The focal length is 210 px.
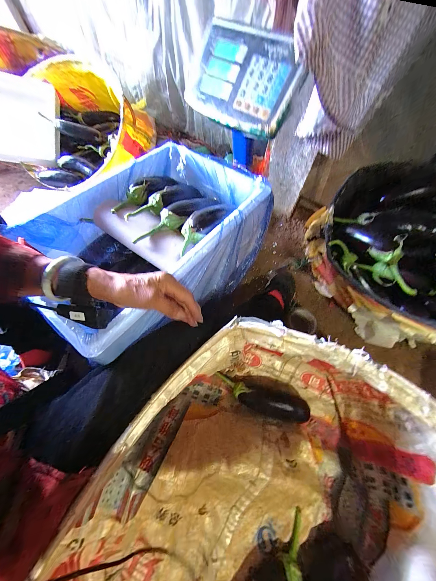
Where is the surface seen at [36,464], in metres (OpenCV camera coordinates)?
(-0.213, 0.204, 0.241)

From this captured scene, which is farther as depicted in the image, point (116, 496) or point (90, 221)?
point (90, 221)

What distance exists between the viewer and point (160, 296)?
285 millimetres

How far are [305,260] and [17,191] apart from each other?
1.282 m

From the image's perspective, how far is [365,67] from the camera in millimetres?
373

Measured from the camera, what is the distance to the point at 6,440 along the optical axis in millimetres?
236

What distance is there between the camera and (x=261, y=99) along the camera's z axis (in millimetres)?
396

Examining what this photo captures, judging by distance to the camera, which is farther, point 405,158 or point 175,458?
point 405,158

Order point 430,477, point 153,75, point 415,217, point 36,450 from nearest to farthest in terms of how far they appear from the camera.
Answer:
point 36,450 → point 430,477 → point 415,217 → point 153,75

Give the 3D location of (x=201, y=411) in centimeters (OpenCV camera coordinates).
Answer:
(-4.0, 30.1, 51.0)

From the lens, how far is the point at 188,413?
1.646 ft

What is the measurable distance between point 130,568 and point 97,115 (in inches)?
61.58

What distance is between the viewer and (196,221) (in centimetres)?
45.3

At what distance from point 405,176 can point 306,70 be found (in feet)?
1.692

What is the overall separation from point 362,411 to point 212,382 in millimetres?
363

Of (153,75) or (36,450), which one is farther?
(153,75)

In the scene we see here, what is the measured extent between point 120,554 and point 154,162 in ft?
2.985

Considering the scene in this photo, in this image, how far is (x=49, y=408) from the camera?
28.1cm

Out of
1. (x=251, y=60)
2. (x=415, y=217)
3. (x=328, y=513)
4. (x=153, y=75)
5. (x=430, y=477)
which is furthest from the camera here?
(x=153, y=75)

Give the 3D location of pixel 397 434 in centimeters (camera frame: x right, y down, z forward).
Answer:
(35.2, 28.2, 40.3)

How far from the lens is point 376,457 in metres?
0.435

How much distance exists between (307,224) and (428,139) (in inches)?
17.05

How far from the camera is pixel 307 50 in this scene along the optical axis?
0.351 metres
